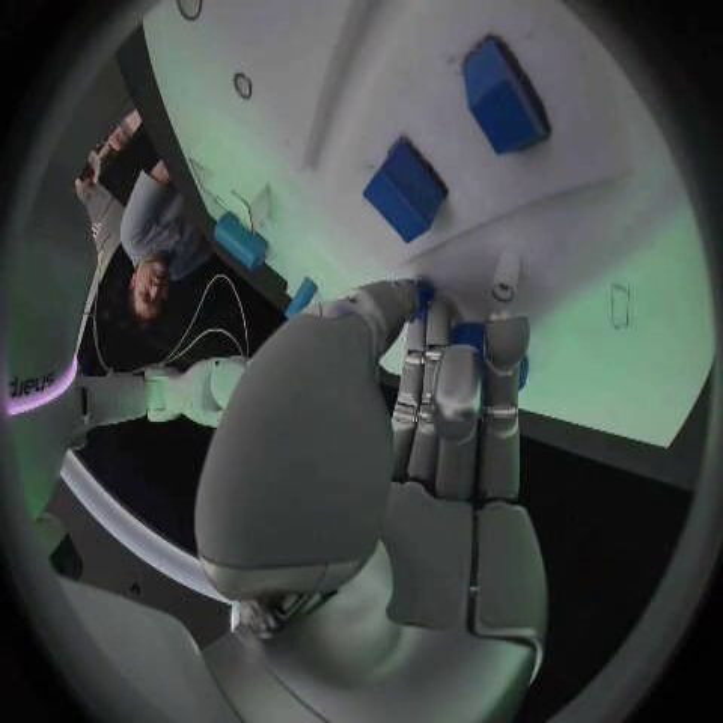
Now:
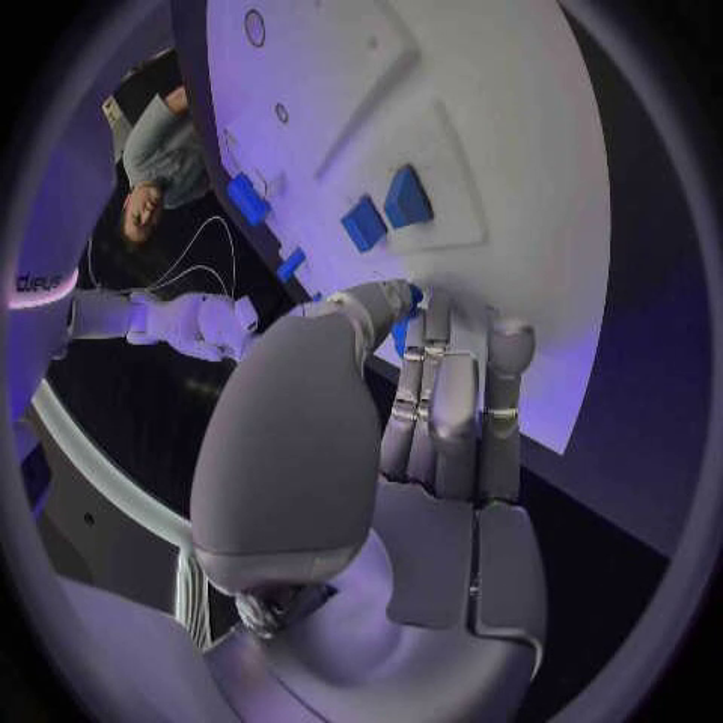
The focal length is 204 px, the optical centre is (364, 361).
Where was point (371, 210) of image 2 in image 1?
[414, 160]
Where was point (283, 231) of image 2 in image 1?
[285, 263]
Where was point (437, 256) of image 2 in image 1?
[530, 219]
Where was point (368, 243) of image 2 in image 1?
[423, 217]
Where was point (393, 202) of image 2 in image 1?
[494, 88]
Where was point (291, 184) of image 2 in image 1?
[280, 194]
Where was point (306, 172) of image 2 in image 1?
[294, 159]
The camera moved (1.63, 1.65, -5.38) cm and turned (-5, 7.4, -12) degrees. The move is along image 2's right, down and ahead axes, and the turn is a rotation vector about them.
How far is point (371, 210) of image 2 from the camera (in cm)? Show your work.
Same point in image 1: (414, 160)
Lens distortion: too large to triangulate
Depth by eye ≈ 10.4 cm
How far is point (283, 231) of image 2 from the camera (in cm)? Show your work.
Same point in image 1: (285, 263)
Lens distortion: too large to triangulate
Depth by eye ≈ 25.0 cm
